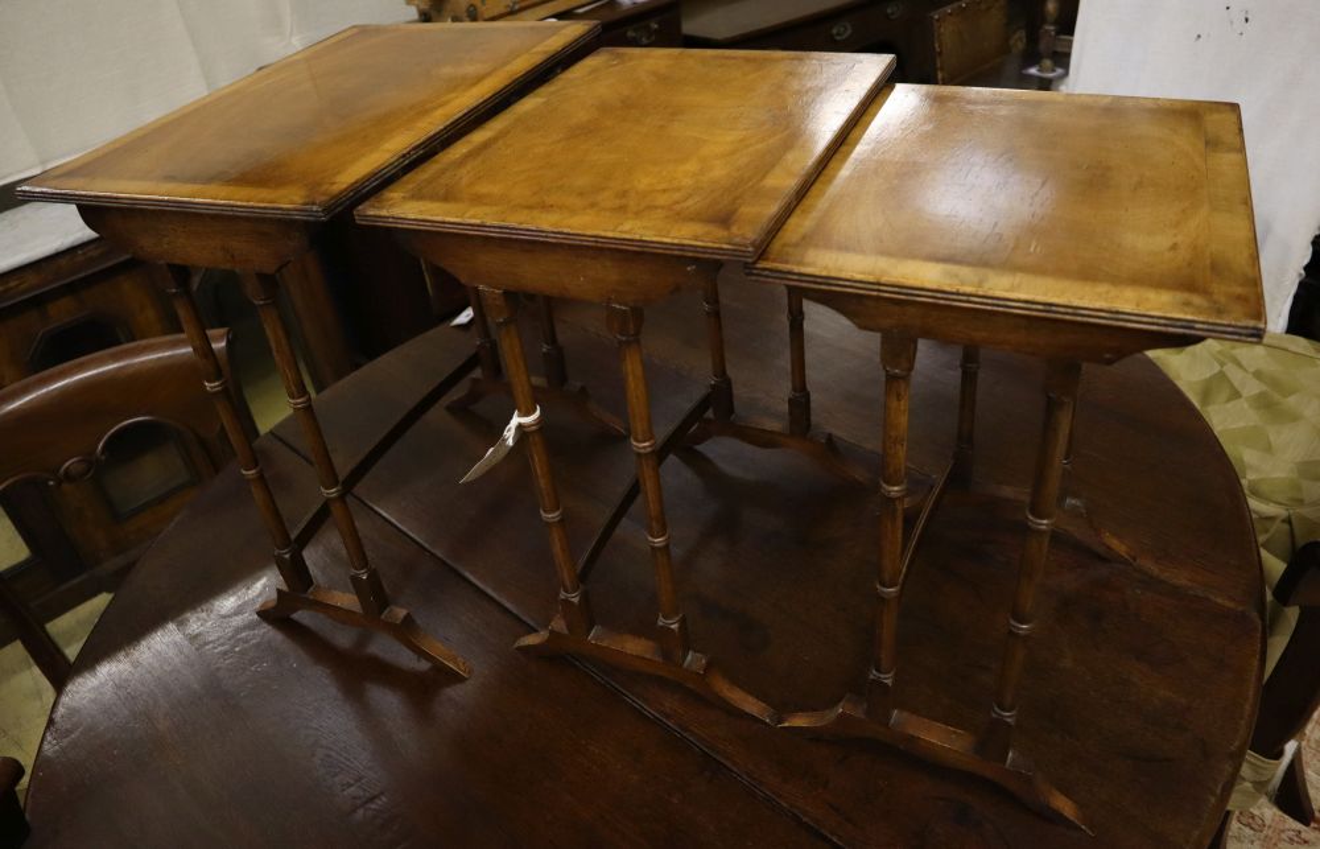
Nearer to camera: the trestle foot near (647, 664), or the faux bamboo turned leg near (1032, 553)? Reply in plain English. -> Of the two, the trestle foot near (647, 664) and the faux bamboo turned leg near (1032, 553), the one nearest the camera is the faux bamboo turned leg.
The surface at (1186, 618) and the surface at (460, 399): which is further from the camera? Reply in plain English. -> In this photo, of the surface at (1186, 618) and the surface at (460, 399), the more distant one is the surface at (460, 399).
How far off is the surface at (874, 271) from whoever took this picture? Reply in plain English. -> The estimated depth of the surface at (874, 271) from the camera is 110 cm.
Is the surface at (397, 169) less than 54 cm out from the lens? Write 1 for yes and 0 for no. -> 0
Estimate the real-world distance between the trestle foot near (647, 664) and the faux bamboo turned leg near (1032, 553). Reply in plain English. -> Between the trestle foot near (647, 664) and the faux bamboo turned leg near (1032, 553), the distance is 45 cm.
